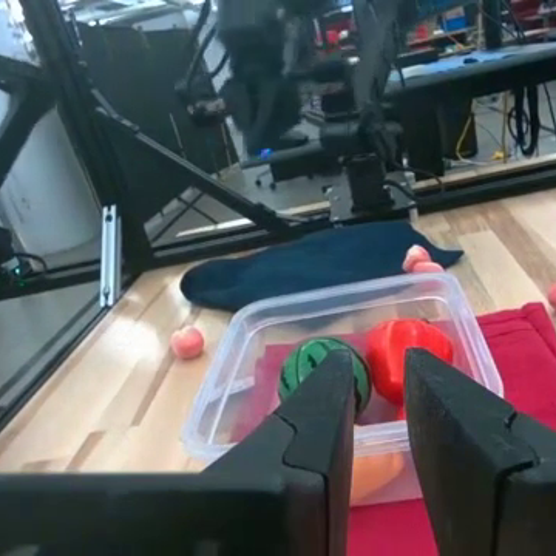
(1) Would the gripper still be short of the green striped ball after advancing 0.3 metres in the direction it points?
Solution: no
(2) Compared with the jaws, is the green striped ball on the left or the right?
Solution: left
